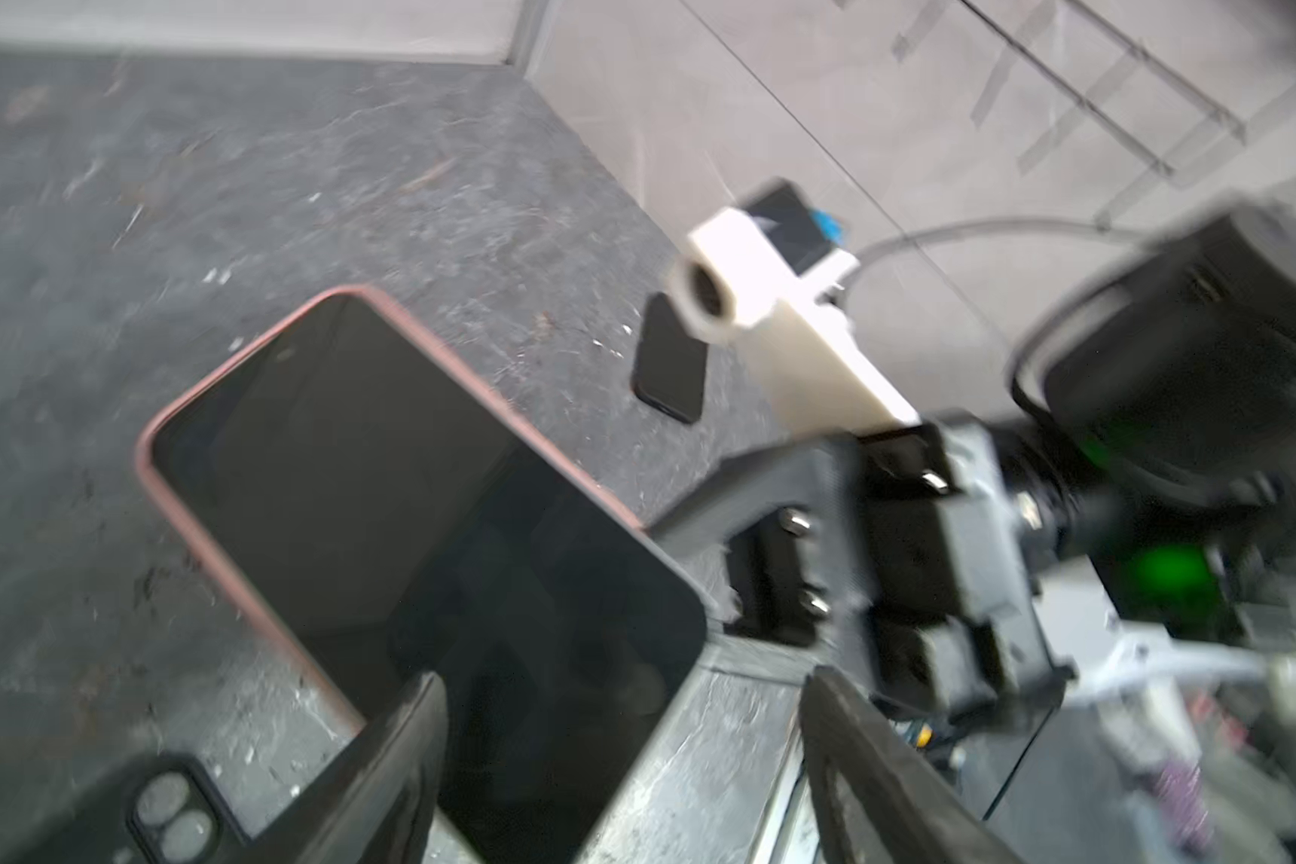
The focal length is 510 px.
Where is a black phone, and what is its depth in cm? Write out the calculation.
Position in the image: (363, 492)
Edges: (238, 355), (630, 766)
Apparent span = sqrt((630 - 238)**2 + (766 - 355)**2) = 568 px
Real span ~ 14.9 cm
Distance = focal length * real span / apparent span = 510 * 14.9 / 568 = 13.4 cm
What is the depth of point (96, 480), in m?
0.254
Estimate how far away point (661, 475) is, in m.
0.445
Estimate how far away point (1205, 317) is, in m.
0.119
